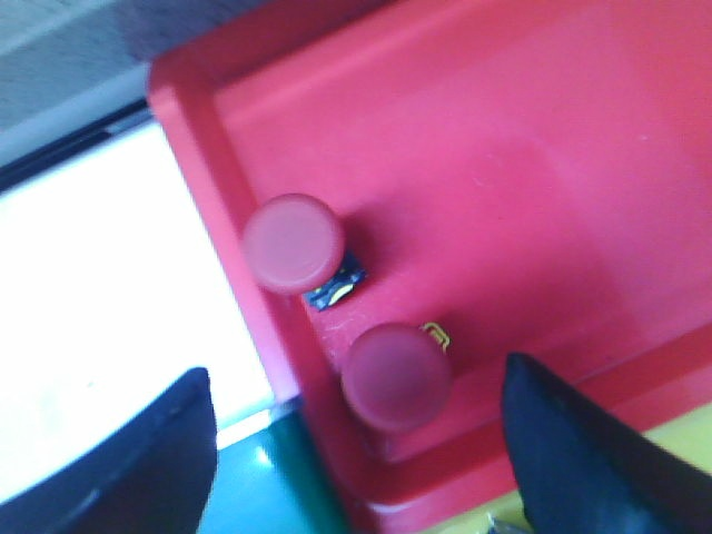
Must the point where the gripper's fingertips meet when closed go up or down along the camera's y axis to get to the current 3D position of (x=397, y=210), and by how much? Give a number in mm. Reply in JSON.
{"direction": "up", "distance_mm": 54}

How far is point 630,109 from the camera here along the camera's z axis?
10.44 inches

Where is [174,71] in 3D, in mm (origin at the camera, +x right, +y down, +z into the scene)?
(-85, -87, 264)

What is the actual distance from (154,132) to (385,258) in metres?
0.143

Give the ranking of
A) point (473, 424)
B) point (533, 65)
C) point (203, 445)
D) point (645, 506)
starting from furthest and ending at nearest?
1. point (533, 65)
2. point (473, 424)
3. point (203, 445)
4. point (645, 506)

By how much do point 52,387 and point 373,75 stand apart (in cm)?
23.0

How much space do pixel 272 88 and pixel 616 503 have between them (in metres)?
0.262

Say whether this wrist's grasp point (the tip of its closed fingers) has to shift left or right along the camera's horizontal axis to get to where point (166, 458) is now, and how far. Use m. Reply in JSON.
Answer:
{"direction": "left", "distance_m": 0.032}

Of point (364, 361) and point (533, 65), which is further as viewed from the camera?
point (533, 65)

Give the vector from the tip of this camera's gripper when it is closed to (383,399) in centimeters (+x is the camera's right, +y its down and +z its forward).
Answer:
(0.7, 1.7, 6.9)

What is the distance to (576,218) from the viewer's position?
261mm

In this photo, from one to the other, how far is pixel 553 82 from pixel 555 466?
228 mm

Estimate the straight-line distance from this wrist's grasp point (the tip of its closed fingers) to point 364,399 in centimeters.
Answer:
7.2

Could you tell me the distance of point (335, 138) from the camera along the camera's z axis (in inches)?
11.11

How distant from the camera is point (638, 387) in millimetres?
226

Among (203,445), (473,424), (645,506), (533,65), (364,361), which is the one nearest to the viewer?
(645,506)

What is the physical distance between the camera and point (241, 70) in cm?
28.8

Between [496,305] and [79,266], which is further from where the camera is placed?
[79,266]

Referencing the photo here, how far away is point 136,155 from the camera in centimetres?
29.7

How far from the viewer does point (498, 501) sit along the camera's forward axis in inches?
9.61

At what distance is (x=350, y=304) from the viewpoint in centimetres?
26.9

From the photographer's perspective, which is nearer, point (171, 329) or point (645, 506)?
point (645, 506)

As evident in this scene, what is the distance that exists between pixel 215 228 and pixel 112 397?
0.105m

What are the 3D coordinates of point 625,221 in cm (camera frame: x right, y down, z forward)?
(12.8, -1.5, 25.8)

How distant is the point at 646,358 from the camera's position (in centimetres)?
24.4

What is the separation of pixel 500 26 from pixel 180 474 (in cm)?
26.3

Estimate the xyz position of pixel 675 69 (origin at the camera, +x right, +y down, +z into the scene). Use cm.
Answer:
(15.5, -8.9, 26.5)
